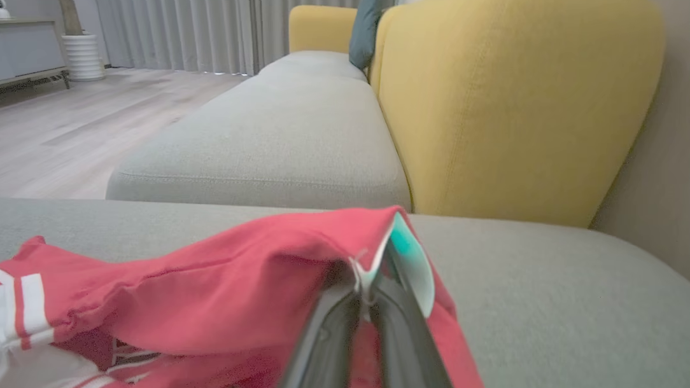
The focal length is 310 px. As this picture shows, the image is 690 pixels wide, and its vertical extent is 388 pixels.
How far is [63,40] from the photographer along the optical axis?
2579mm

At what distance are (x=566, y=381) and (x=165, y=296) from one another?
0.254m

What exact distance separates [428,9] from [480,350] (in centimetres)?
71.7

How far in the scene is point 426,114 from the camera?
576 mm

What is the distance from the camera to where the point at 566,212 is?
19.83 inches

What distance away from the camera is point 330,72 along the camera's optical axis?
5.061ft

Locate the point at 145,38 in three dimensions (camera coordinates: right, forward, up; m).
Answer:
(-2.084, 3.432, 1.625)

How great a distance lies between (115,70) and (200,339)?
414.4cm

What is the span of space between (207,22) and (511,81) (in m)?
3.721

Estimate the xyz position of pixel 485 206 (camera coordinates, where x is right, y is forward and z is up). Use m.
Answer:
(0.231, 0.501, -0.020)

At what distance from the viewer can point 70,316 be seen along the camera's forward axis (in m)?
0.153

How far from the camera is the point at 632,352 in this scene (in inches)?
8.66

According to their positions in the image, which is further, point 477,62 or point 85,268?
point 477,62

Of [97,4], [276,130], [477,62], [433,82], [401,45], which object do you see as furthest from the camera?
[97,4]

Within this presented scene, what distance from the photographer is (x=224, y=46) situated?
3.459 m

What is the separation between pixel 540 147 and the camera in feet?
1.475

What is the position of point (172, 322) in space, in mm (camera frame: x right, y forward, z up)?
(-76, 138, -57)

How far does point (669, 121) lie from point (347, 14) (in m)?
2.472

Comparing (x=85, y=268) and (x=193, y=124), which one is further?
(x=193, y=124)

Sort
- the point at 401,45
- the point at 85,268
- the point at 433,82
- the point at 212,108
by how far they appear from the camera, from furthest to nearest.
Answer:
the point at 401,45 → the point at 212,108 → the point at 433,82 → the point at 85,268

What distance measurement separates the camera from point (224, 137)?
645mm

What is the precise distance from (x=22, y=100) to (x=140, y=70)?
1.389 meters

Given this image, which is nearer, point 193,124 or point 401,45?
point 193,124
